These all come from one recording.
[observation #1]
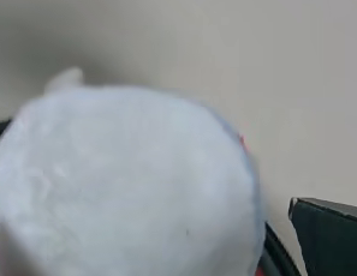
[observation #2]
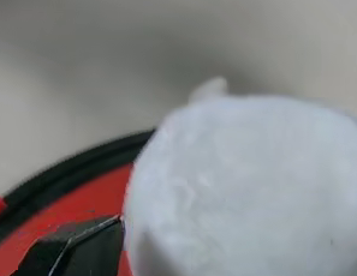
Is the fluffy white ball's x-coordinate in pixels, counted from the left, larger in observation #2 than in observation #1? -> Yes
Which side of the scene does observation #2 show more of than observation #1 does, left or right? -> Left
